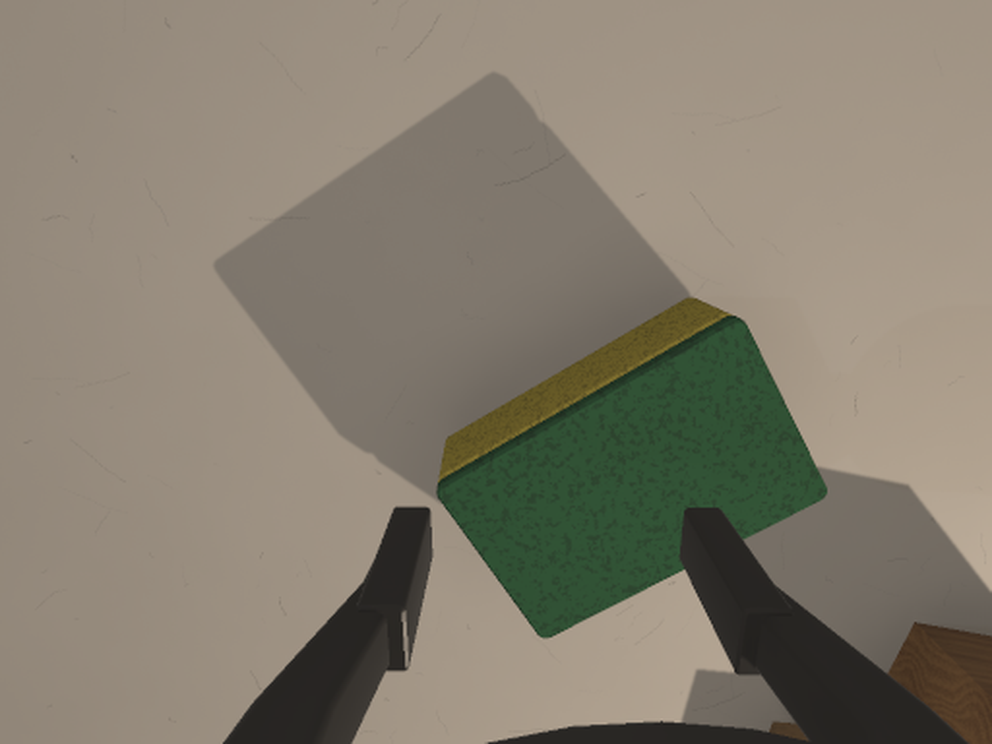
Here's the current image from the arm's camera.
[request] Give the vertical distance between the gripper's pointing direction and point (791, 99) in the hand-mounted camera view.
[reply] Up: 0.098 metres
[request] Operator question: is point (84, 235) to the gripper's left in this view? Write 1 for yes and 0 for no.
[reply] 1
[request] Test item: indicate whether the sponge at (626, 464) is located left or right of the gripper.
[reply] Right
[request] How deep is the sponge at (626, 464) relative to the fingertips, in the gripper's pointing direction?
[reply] 0.054 metres
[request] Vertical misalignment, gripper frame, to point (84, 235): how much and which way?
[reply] Up: 0.056 metres
